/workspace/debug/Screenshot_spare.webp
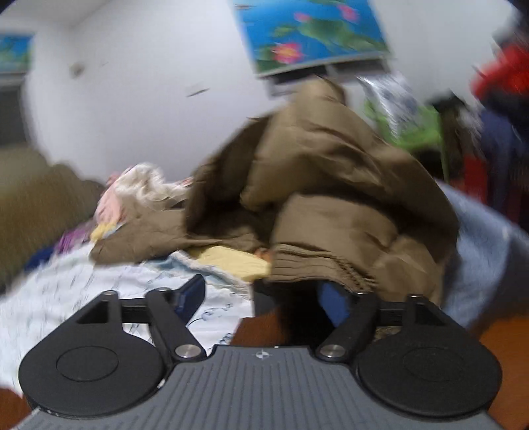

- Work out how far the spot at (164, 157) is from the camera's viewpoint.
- 2.03 m
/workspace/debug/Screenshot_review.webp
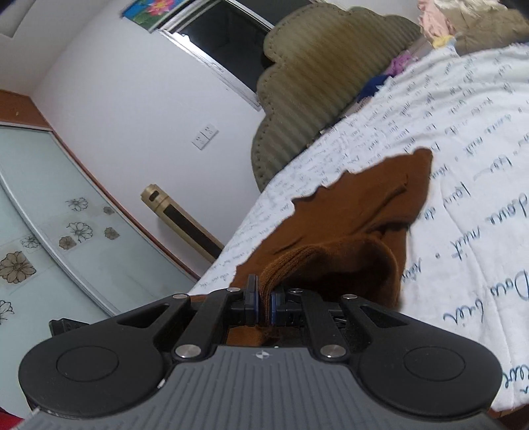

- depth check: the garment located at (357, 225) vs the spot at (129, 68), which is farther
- the spot at (129, 68)
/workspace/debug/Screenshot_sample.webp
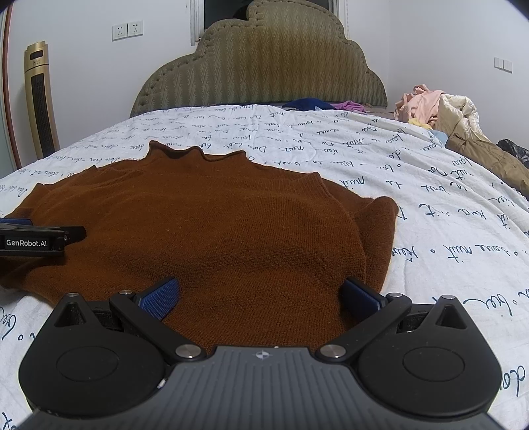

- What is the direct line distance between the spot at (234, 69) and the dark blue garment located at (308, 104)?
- 0.49 m
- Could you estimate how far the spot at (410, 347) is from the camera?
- 0.05 m
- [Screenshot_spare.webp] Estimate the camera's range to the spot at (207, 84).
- 1.81 m
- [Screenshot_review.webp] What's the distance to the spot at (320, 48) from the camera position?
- 1.41 m
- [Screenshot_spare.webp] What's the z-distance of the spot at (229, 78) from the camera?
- 1.79 m
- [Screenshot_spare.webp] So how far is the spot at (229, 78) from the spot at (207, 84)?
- 0.20 m
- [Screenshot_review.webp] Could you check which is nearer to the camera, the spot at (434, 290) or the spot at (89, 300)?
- the spot at (434, 290)
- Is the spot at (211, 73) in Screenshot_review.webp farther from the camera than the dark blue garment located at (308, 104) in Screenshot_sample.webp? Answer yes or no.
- yes
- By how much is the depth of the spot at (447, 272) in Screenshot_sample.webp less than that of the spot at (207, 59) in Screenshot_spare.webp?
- 1.57 m
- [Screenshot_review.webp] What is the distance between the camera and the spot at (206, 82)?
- 1.47 m
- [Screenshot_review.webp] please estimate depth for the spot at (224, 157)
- 1.57 m
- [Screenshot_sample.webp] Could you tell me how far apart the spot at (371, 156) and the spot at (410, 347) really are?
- 0.38 m
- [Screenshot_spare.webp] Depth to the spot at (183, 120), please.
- 1.92 m
